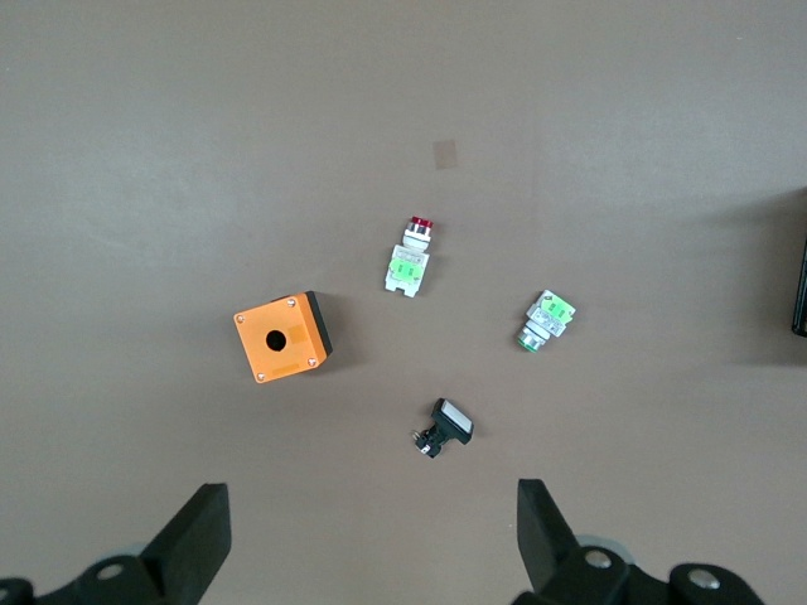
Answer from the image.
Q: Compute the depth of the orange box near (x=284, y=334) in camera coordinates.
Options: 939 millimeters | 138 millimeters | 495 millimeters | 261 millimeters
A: 495 millimeters
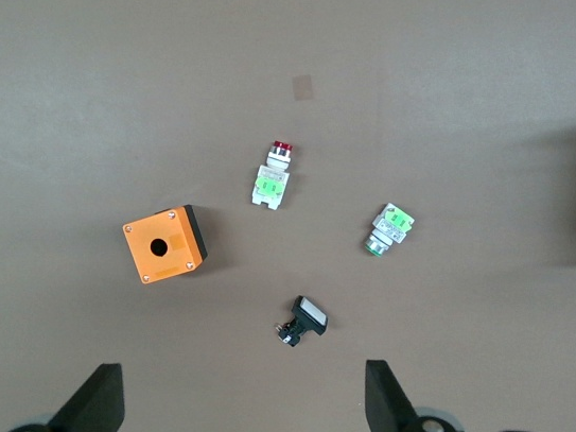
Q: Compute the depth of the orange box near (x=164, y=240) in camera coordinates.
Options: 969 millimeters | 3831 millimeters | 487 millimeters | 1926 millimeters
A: 487 millimeters
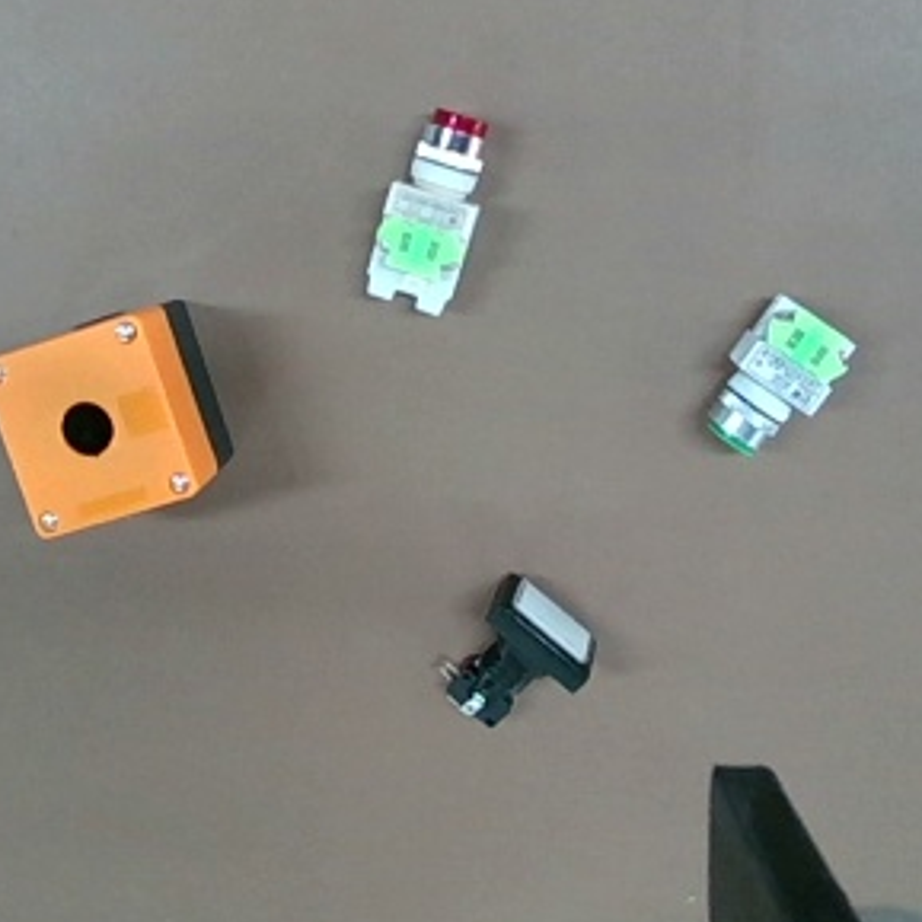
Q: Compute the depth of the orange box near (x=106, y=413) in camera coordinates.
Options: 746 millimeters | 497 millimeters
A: 497 millimeters
